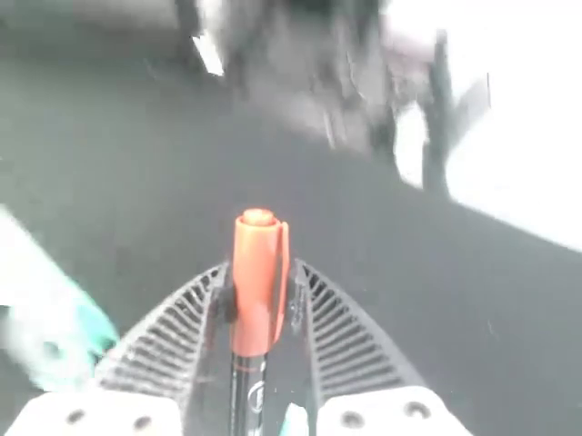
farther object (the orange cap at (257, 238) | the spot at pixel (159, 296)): the spot at pixel (159, 296)
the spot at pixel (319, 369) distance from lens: 9.0 centimetres
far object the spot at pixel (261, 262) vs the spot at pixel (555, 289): the spot at pixel (555, 289)
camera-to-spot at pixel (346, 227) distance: 44.8 centimetres
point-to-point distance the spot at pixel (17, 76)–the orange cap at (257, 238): 46.3 centimetres
